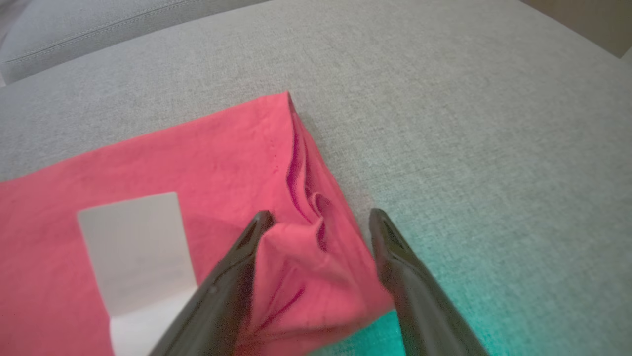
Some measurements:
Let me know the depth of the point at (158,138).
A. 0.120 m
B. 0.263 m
A.
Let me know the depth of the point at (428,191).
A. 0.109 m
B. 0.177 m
A.
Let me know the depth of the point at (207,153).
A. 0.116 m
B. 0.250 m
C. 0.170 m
A.
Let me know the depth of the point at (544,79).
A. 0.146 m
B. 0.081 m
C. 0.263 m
A.
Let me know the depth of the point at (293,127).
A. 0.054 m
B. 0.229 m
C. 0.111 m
C.
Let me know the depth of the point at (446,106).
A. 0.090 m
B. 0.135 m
B.
